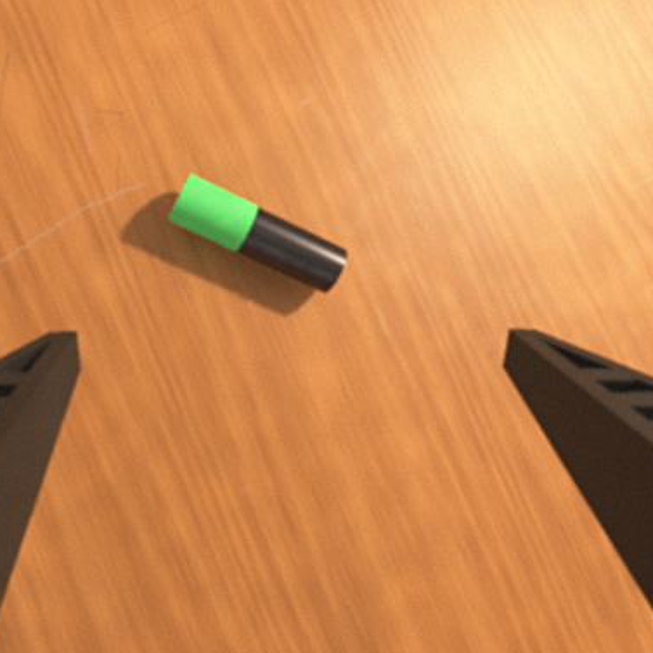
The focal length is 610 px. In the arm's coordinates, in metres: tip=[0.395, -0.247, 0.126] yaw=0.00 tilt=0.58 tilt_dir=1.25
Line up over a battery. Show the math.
Battery: pixel (258, 234)
Spot straight below the gripper: (213, 354)
Gap right in the image ≈ 0.010 m
Gap up in the image ≈ 0.032 m
Image right, in the arm's axes = (cos(yaw), sin(yaw)) = (cos(0.00), sin(0.00)) = (1.000, 0.000)
Image up, in the arm's axes = (-sin(yaw), cos(yaw)) = (0.000, 1.000)
Move = gap right × image right + gap up × image up = 0.010 × (1.000, 0.000) + 0.032 × (0.000, 1.000) = (0.010, 0.032) m
Target = tip + move = (0.395, -0.247) + (0.010, 0.032) = (0.405, -0.215) m
Distance to move = √(0.010² + 0.032²) = 0.034 m
Lined up already (within 0.02 m)? 0.034 ≥ 0.02, so no
